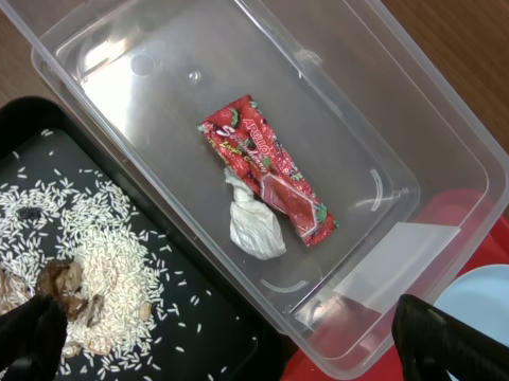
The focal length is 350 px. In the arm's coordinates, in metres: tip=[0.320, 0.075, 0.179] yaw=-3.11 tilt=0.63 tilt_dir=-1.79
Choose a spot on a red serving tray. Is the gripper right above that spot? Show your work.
Red serving tray: pixel (506, 248)
Where the gripper would land: (187, 267)
Offset right in the picture ≈ 0.305 m
Offset up in the picture ≈ 0.017 m
Picture right, in the arm's axes = (cos(yaw), sin(yaw)) = (cos(-3.11), sin(-3.11)) = (-1.000, -0.032)
Picture up, in the arm's axes = (-sin(yaw), cos(yaw)) = (0.032, -1.000)
Move = offset right × picture right + offset up × picture up = 0.305 × (-1.000, -0.032) + 0.017 × (0.032, -1.000) = (-0.304, -0.027) m
Goal = tip + move = (0.320, 0.075) + (-0.304, -0.027) = (0.016, 0.048) m
Distance to move = √((-0.304)² + (-0.027)²) = 0.305 m
Lined up (within 0.02 m)? 0.305 ≥ 0.02, so no
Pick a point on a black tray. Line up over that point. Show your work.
Black tray: pixel (234, 344)
Where the gripper would land: (187, 267)
Offset right in the picture ≈ 0.040 m
Offset up in the picture ≈ -0.061 m
Picture right, in the arm's axes = (cos(yaw), sin(yaw)) = (cos(-3.11), sin(-3.11)) = (-1.000, -0.032)
Picture up, in the arm's axes = (-sin(yaw), cos(yaw)) = (0.032, -1.000)
Move = offset right × picture right + offset up × picture up = 0.040 × (-1.000, -0.032) + (-0.061) × (0.032, -1.000) = (-0.042, 0.060) m
Goal = tip + move = (0.320, 0.075) + (-0.042, 0.060) = (0.278, 0.135) m
Distance to move = √((-0.042)² + 0.060²) = 0.073 m
Lined up before the move (within 0.02 m)? 0.073 ≥ 0.02, so no
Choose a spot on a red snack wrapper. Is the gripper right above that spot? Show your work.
Red snack wrapper: pixel (237, 130)
Where the gripper would land: (187, 267)
Offset right in the picture ≈ 0.035 m
Offset up in the picture ≈ 0.110 m
Picture right, in the arm's axes = (cos(yaw), sin(yaw)) = (cos(-3.11), sin(-3.11)) = (-1.000, -0.032)
Picture up, in the arm's axes = (-sin(yaw), cos(yaw)) = (0.032, -1.000)
Move = offset right × picture right + offset up × picture up = 0.035 × (-1.000, -0.032) + 0.110 × (0.032, -1.000) = (-0.031, -0.111) m
Goal = tip + move = (0.320, 0.075) + (-0.031, -0.111) = (0.289, -0.036) m
Distance to move = √((-0.031)² + (-0.111)²) = 0.115 m
Lined up (within 0.02 m)? 0.115 ≥ 0.02, so no
